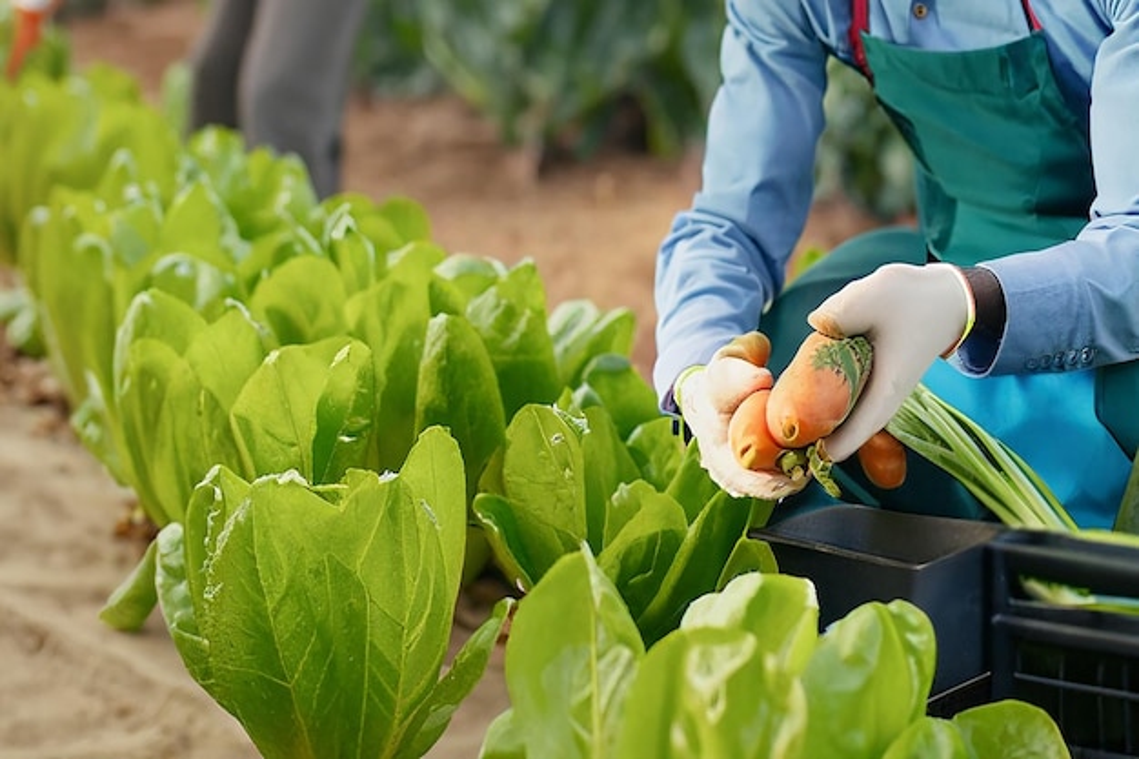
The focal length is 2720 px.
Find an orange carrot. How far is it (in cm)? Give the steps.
Pixel: (817, 388)
Edges: (777, 441), (856, 337)
Size in the image = sqrt((856 - 777)^2 + (441 - 337)^2) = 131 px
Real size ≈ 9.1 cm
Distance from the camera = focal length * real size / size in the image = 2720 * 9.1 / 131 = 188.9 cm
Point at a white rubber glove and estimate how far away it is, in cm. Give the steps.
Pixel: (894, 337)
Edges: (830, 457), (934, 264)
Size in the image = sqrt((934 - 830)^2 + (457 - 264)^2) = 219 px
Real size ≈ 15.4 cm
Distance from the camera = focal length * real size / size in the image = 2720 * 15.4 / 219 = 191.3 cm
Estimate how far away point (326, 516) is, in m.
2.031
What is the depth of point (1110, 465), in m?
2.106
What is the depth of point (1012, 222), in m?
2.222
